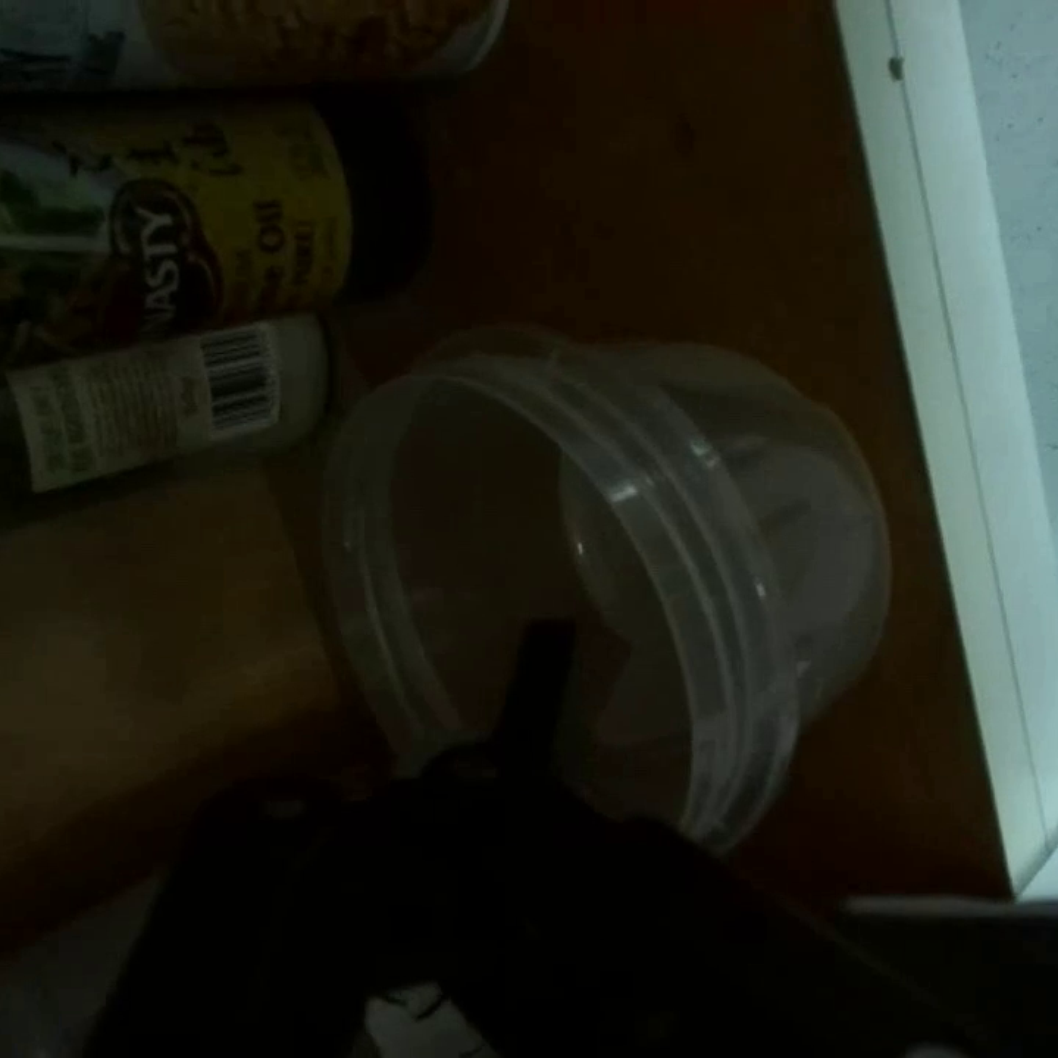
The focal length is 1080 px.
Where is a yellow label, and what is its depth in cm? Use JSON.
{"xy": [147, 222], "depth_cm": 23.7}
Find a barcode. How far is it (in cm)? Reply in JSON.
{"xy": [238, 362], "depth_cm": 32.2}
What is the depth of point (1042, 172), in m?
0.72
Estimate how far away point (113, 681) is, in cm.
37.0
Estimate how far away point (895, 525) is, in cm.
23.0
